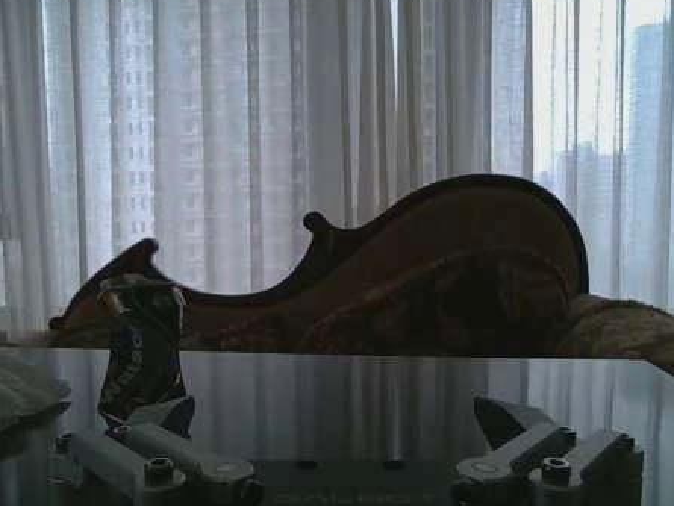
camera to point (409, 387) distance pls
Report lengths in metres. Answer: It's 0.484 metres away.
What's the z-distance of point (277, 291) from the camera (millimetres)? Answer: The camera is 1807 millimetres from point (277, 291).
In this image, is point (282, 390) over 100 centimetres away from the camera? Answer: no
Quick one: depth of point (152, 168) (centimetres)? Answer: Estimated at 240.8 centimetres.
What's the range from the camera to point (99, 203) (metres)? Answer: Around 2.434 metres.
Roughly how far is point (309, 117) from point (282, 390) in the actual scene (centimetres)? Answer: Around 198.8 centimetres, point to point.
